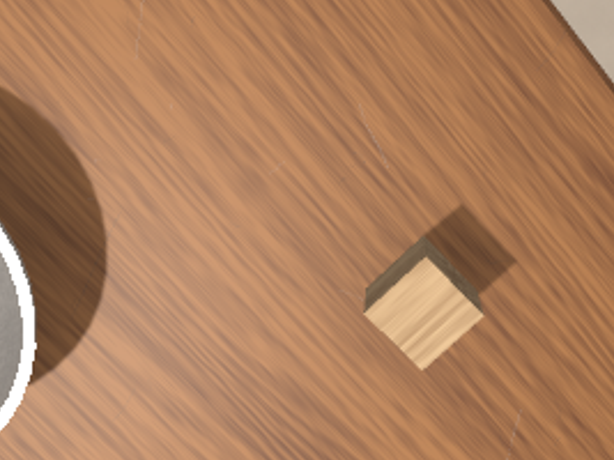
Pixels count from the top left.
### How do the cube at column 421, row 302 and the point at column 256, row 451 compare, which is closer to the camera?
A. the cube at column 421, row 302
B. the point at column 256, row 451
A.

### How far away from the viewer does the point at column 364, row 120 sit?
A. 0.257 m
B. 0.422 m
A.

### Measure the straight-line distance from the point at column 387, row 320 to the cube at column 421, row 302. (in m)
0.010 m

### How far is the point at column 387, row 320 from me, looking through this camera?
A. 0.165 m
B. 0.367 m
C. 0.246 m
C.

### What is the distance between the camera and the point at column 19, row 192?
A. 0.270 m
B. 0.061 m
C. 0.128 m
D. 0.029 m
A.

